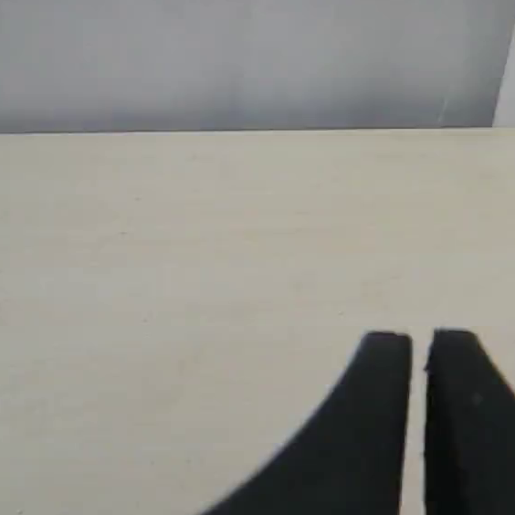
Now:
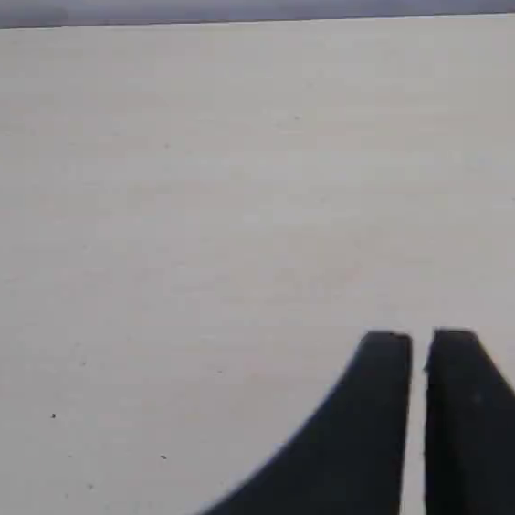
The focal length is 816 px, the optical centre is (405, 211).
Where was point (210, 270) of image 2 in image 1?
[18, 400]
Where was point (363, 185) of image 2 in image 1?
[191, 303]
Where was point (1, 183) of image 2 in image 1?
out of view
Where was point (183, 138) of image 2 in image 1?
out of view
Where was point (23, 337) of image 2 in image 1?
out of view
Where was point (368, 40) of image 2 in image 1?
[204, 154]
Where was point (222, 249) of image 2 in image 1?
[33, 376]
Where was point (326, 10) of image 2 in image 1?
[162, 123]
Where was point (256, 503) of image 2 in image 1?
on the gripper
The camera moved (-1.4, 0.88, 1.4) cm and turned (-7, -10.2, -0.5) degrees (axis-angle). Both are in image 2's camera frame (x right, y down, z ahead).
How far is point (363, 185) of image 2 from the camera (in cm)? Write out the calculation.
Match in image 1: (191, 303)
Lens distortion: small
Without the rotation = (191, 303) rotated by (7, 10.2, 0.5) degrees = (341, 200)
Shift in x = 341 - 363 = -22 px
Pixels from centre = 341 - 405 = -64 px
Depth = (focal length × move right - pixels from centre × move ahead) / shift = (816 × (-1.4) - (-64) × 1.4) / (-22) = (-1142.4 - (-89.6)) / (-22) = -1052.8 / (-22) = 47.9 cm
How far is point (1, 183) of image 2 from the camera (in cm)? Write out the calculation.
Match in image 1: out of view, so can't triangulate
Estimated depth ≈ 48.3 cm
